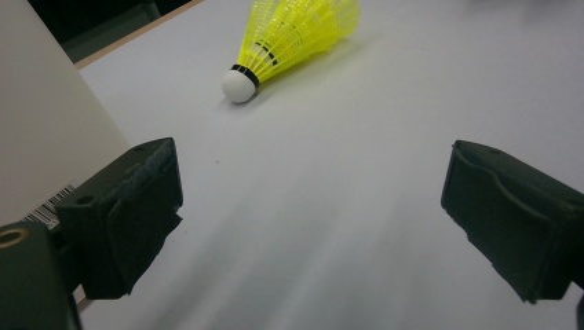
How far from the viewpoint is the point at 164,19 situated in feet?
1.621

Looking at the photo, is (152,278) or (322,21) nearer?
(152,278)

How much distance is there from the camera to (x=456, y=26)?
0.272 m

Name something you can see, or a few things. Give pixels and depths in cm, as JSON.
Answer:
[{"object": "bin wall", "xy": [40, 138], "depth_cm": 11.9}, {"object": "shuttlecock", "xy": [294, 37], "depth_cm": 23.9}]

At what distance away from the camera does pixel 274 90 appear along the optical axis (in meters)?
0.249

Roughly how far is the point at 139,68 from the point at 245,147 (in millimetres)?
216

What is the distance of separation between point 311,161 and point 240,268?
0.248 ft

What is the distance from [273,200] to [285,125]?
2.58 inches

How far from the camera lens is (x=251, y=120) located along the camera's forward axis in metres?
0.224

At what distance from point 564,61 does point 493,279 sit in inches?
7.25

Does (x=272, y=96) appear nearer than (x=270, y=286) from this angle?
No

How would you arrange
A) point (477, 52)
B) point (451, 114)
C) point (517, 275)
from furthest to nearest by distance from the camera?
point (477, 52) > point (451, 114) > point (517, 275)

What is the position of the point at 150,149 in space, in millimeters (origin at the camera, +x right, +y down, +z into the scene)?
(-42, -5, 89)

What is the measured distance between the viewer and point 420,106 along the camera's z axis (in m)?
0.200

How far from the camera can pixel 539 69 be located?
0.206 metres

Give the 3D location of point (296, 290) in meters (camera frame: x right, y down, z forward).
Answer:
(0.003, 0.055, 0.129)

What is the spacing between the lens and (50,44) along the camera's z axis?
12.1cm

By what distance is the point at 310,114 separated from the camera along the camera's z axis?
8.52 inches
